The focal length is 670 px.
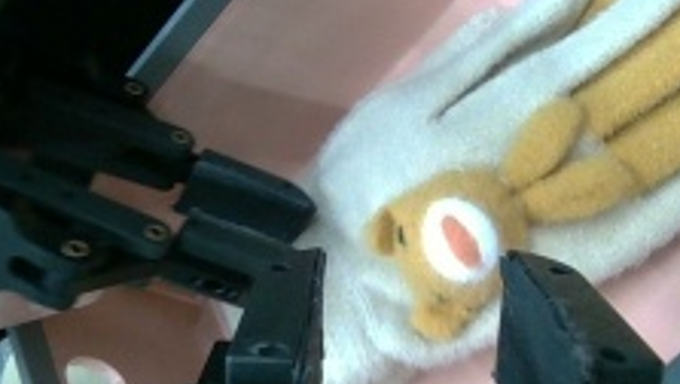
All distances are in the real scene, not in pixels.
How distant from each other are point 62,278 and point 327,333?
3.28 inches

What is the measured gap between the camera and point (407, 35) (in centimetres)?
28.4

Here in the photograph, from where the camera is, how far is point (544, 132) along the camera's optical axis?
0.193 metres

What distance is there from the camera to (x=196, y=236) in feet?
0.591

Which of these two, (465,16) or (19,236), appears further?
(465,16)

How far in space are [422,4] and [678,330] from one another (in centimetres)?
16.0

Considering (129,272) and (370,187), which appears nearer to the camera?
(129,272)

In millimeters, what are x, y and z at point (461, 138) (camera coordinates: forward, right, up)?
(206, 38, 16)

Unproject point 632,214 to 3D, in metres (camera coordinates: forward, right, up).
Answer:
(0.187, 0.083, -0.007)

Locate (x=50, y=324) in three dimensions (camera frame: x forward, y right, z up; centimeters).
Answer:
(23.3, -10.3, -4.7)

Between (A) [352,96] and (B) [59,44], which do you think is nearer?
(B) [59,44]

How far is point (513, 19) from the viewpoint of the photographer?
218 millimetres

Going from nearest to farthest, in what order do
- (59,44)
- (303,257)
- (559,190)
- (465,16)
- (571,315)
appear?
(571,315), (303,257), (559,190), (59,44), (465,16)

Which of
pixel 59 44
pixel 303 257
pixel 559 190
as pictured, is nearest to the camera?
pixel 303 257

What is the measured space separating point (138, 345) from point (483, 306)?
0.141m

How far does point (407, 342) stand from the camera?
0.196 m

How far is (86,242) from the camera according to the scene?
0.167 m

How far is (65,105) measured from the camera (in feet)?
0.641

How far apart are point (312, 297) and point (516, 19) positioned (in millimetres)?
159

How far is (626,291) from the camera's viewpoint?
19.9 cm

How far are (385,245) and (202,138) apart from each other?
0.105 meters

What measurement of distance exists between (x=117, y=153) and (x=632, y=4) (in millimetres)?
164

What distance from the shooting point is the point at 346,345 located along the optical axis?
20.4 centimetres
